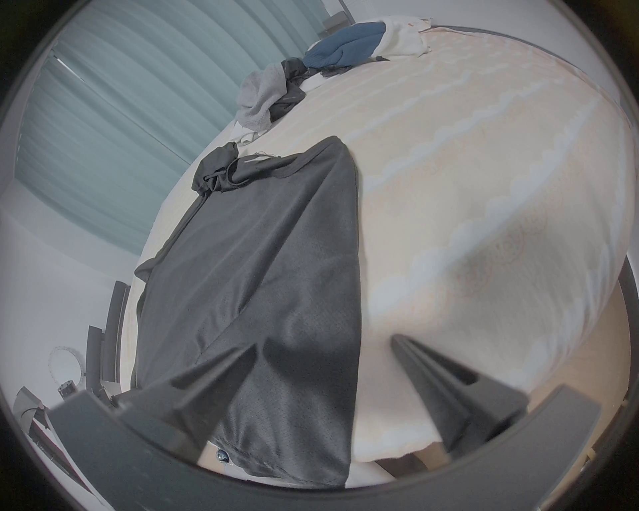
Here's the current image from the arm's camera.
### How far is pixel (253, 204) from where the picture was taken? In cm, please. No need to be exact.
roughly 20 cm

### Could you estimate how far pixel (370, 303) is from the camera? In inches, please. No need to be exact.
roughly 4 in

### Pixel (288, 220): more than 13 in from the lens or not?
no

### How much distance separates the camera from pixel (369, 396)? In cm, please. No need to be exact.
roughly 7 cm

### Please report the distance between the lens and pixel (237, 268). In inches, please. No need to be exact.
roughly 7 in

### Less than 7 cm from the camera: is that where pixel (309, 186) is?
no

